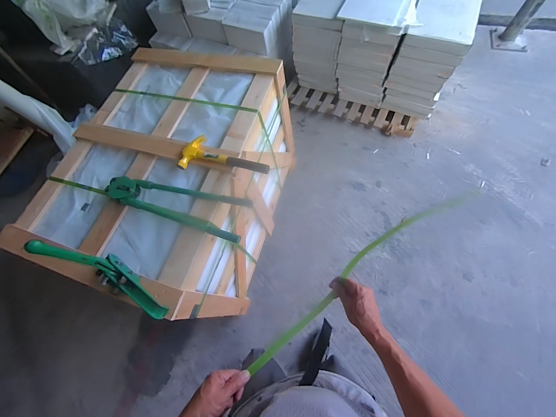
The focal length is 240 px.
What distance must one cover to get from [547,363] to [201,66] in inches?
90.14

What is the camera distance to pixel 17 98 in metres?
1.49

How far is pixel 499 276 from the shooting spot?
1.38 meters

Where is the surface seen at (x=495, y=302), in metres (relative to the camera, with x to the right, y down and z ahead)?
(1.234, 0.535, 1.344)

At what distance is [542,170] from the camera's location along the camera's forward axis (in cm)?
160.1

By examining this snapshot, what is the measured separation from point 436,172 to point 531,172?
2.058ft

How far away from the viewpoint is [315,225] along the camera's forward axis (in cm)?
153.7

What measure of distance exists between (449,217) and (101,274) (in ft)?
5.93

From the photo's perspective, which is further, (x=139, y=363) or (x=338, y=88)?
(x=338, y=88)

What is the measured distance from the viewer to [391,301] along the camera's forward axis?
1.36 m

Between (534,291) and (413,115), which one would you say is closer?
(534,291)

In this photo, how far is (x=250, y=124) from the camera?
0.91m

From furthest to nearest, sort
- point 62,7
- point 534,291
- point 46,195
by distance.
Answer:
point 62,7 > point 534,291 > point 46,195

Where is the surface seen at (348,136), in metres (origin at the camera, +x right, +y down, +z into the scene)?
(0.532, -0.546, 1.802)

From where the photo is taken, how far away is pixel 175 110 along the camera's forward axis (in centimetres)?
100.7

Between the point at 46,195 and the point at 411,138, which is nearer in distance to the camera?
the point at 46,195

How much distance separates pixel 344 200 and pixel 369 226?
0.744 ft

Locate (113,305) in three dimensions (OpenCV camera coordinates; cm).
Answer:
(-107.2, 62.9, 154.6)

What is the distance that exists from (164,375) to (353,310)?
1.42 meters

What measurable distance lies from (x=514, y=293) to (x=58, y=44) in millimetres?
3300

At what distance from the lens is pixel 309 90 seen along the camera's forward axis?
1.94 metres

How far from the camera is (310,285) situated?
1417mm

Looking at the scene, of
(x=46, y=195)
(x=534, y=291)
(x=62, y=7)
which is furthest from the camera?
(x=62, y=7)
